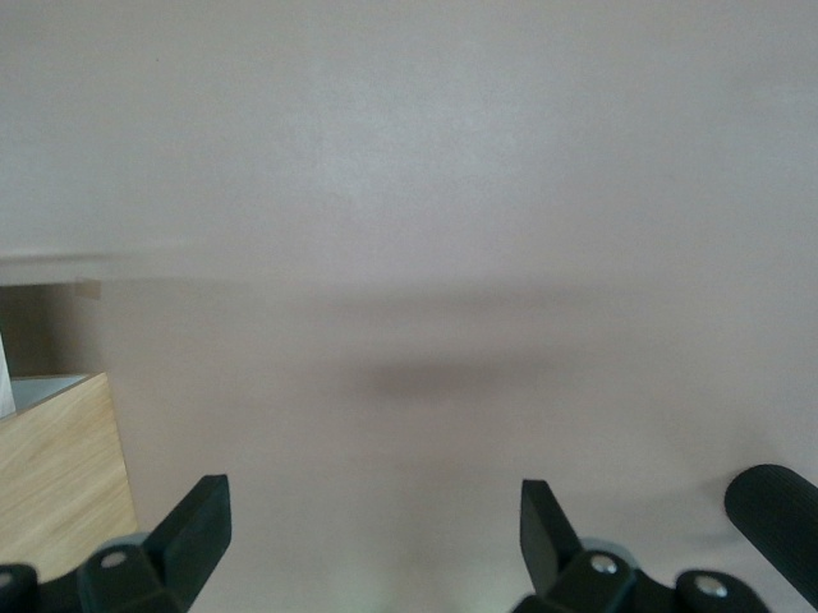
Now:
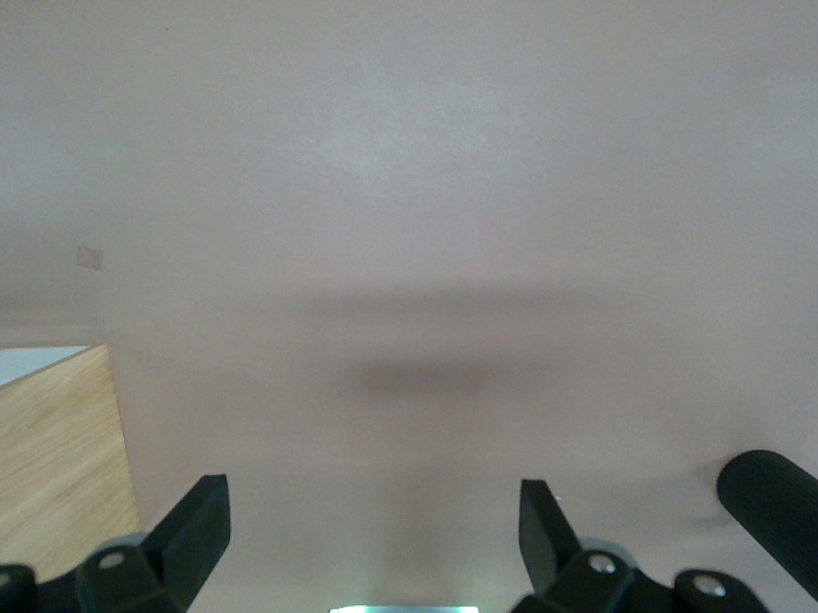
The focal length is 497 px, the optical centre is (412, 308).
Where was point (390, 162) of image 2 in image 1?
[382, 185]
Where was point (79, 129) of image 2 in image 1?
[74, 161]
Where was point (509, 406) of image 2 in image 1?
[509, 425]
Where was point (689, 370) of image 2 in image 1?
[691, 385]
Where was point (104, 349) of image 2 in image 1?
[103, 377]
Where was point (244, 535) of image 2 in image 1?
[247, 560]
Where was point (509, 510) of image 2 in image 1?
[513, 529]
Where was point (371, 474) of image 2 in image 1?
[372, 496]
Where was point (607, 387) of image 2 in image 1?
[609, 403]
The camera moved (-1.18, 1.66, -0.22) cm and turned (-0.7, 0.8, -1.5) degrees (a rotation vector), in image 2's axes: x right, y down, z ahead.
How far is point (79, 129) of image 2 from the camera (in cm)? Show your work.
In image 1: (74, 161)
Lens distortion: small
Without the rotation = (74, 161) rotated by (0.7, -0.8, 1.5) degrees = (67, 144)
Parallax in y = 144 - 129 = 15 px
Pixels from centre = 144 - 308 = -164 px
Depth = (focal length * move down - pixels from centre * move ahead) / parallax = (497 * 1.66 - (-164) * (-0.22)) / 15 = (825.02 - 36.08) / 15 = 788.94 / 15 = 52.6 cm
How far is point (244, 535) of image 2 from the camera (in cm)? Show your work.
In image 1: (247, 560)
Lens distortion: small
Without the rotation = (247, 560) rotated by (0.7, -0.8, 1.5) degrees = (234, 549)
Parallax in y = 549 - 535 = 14 px
Pixels from centre = 549 - 308 = 241 px
Depth = (focal length * move down - pixels from centre * move ahead) / parallax = (497 * 1.66 - 241 * (-0.22)) / 14 = (825.02 - (-53.02)) / 14 = 878.04 / 14 = 62.7 cm
